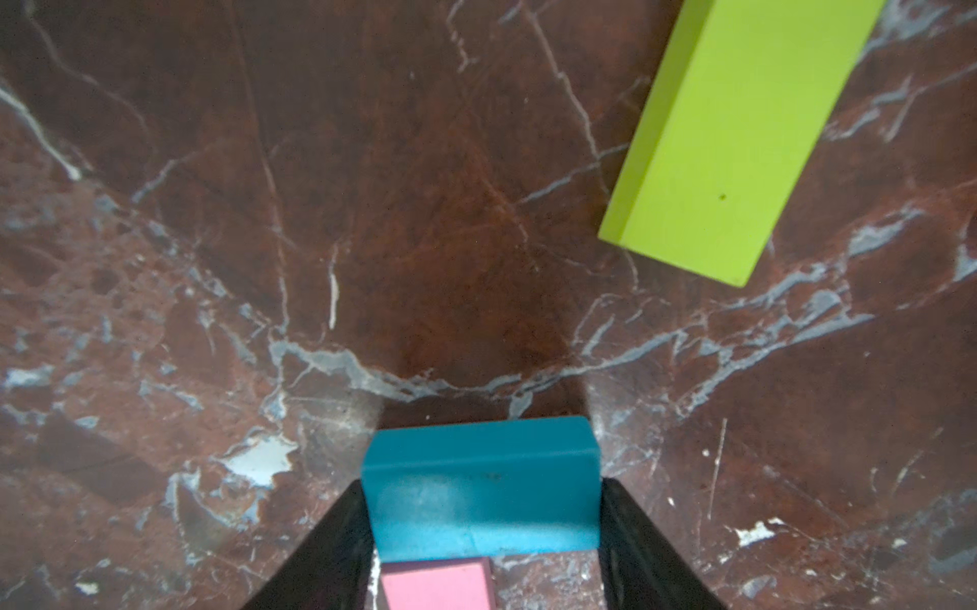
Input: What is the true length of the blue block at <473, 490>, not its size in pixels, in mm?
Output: 59 millimetres.
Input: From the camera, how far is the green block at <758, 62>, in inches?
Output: 2.5 inches.
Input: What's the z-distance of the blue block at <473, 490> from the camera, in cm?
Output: 8.5 centimetres.
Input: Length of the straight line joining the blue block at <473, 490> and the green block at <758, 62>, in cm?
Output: 10.3 centimetres.
